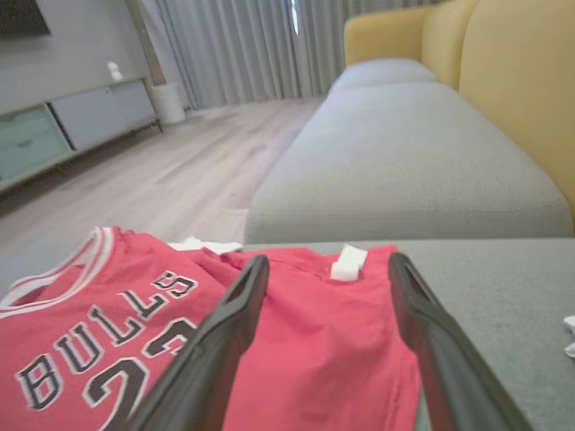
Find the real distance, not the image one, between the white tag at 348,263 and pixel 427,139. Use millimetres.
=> 452
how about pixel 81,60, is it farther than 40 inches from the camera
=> Yep
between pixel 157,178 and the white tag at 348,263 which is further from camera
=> pixel 157,178
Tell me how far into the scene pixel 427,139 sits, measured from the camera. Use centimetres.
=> 60.8
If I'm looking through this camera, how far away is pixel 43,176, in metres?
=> 2.318
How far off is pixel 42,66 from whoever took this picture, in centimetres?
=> 232.8
